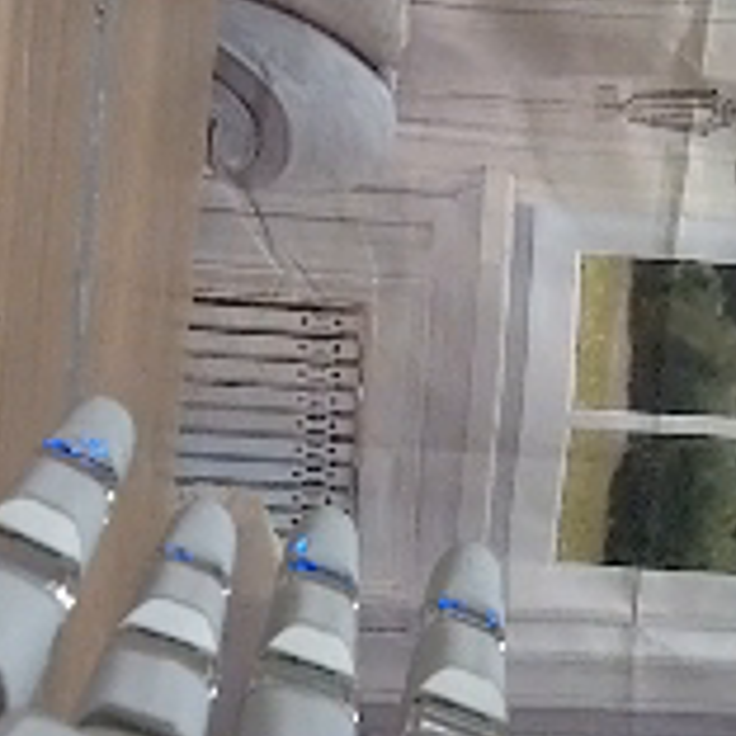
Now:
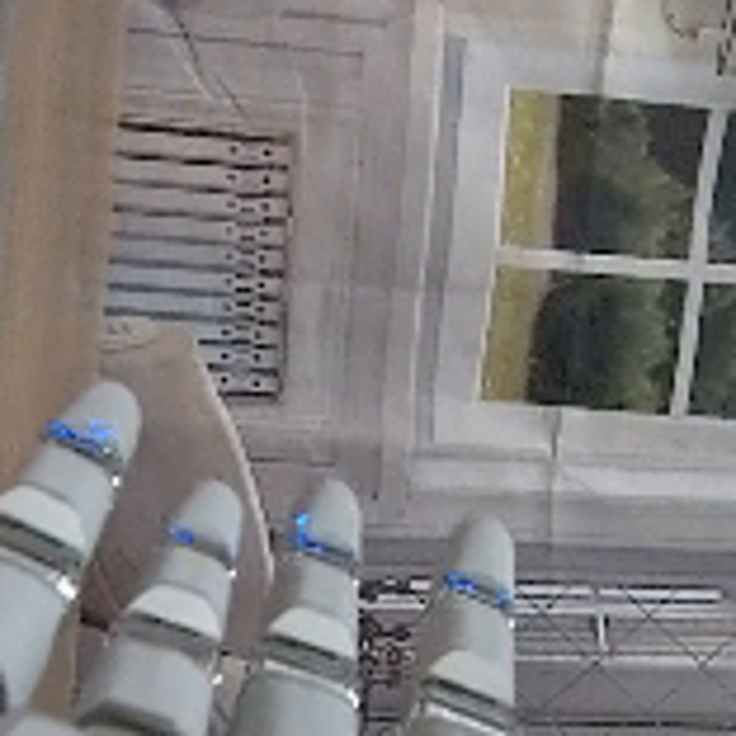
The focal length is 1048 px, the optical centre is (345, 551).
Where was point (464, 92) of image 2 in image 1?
[535, 258]
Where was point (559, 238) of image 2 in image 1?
[634, 399]
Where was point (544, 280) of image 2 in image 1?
[621, 441]
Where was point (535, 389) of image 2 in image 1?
[613, 550]
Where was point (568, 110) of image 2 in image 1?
[641, 274]
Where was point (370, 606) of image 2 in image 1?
out of view
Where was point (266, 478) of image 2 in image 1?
hidden
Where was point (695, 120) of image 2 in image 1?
out of view
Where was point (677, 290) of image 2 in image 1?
out of view
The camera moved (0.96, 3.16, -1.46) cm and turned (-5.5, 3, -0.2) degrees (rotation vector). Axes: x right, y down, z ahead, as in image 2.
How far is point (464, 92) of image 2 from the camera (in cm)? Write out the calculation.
Same point in image 1: (535, 258)
Lens distortion: small, but non-square pixels can throw off triangulation
Estimated depth ≈ 58.9 cm
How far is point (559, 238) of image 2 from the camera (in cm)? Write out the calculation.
Same point in image 1: (634, 399)
Lens distortion: small, but non-square pixels can throw off triangulation
Estimated depth ≈ 61.4 cm
